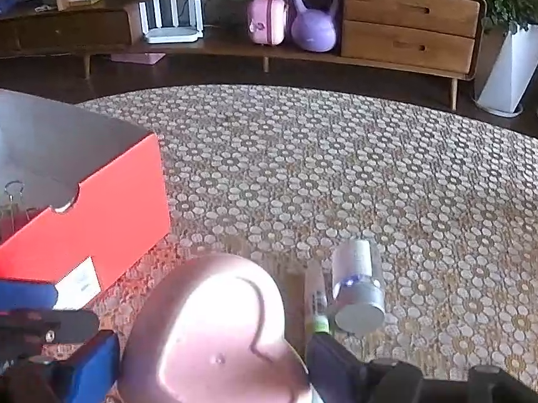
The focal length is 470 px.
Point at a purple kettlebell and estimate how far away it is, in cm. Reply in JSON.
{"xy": [314, 29], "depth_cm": 157.4}
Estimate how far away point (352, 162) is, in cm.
52.4
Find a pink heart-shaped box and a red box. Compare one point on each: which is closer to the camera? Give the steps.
Pink heart-shaped box: pixel (210, 367), depth ≈ 12.6 cm
Red box: pixel (95, 181), depth ≈ 33.8 cm
Compare the depths: 12.6 < 33.8
Closer: pink heart-shaped box
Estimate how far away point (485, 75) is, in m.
1.520
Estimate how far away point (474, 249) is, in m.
0.405
